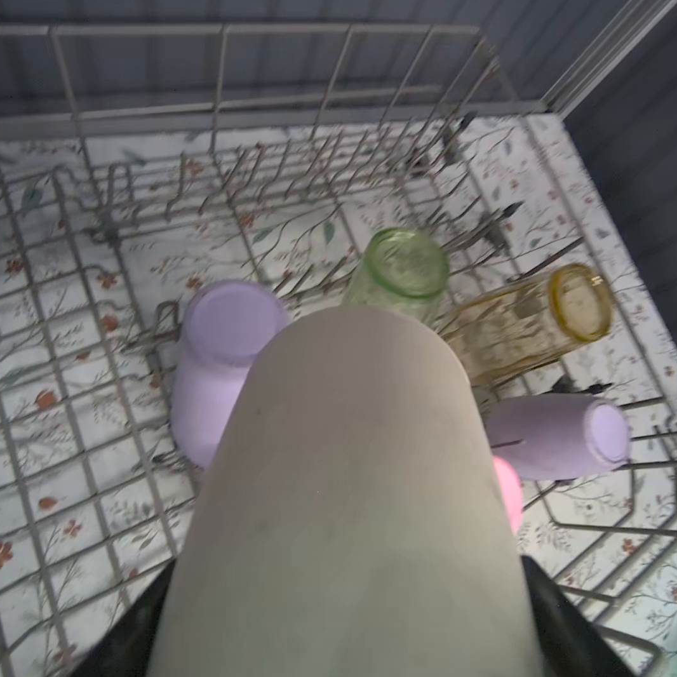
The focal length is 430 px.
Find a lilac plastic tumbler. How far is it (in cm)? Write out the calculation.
Pixel: (561, 437)
Edge pixels: (557, 394), (557, 479)
Size in pixels = 479 - 394 = 85 px
True size ~ 6.9 cm
Distance from the camera = focal length * true size / size in pixels = 430 * 6.9 / 85 = 34.9 cm
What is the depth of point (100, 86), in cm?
42.0
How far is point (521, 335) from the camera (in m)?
0.35
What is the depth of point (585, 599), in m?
0.42
